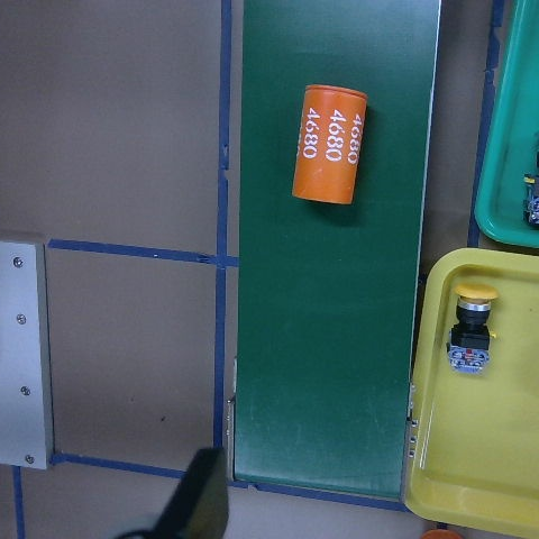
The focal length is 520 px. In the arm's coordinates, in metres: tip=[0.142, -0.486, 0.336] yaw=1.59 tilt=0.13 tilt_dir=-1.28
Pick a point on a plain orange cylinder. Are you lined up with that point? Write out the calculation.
Plain orange cylinder: at (332, 111)
Going straight down, the gripper lands at: (401, 298)
Error right in the picture: about -0.048 m
Error up in the picture: about 0.143 m
Picture right, in the arm's axes = (cos(yaw), sin(yaw)) = (cos(1.59), sin(1.59)) = (-0.019, 1.000)
Picture up, in the arm's axes = (-sin(yaw), cos(yaw)) = (-1.000, -0.019)
Move = error right * picture right + error up * picture up = -0.048 * (-0.019, 1.000) + 0.143 * (-1.000, -0.019) = (-0.142, -0.051) m
Goal = tip + move = (0.142, -0.486) + (-0.142, -0.051) = (0.000, -0.537) m
Length of the move = sqrt((-0.142)^2 + (-0.051)^2) = 0.151 m
Lined up (within 0.02 m)? 0.151 >= 0.02, so no
